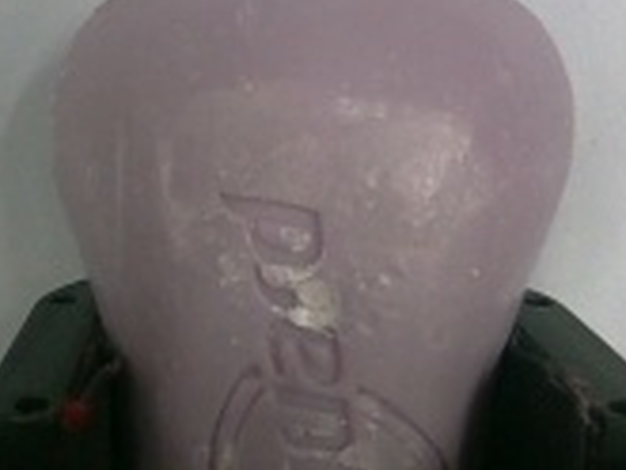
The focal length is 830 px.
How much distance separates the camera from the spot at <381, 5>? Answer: About 0.079 m.
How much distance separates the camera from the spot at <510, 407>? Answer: About 0.085 m.
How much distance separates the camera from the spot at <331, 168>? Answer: About 0.074 m.
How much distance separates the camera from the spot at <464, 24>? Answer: About 0.081 m.
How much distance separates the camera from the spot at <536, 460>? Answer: About 0.079 m.
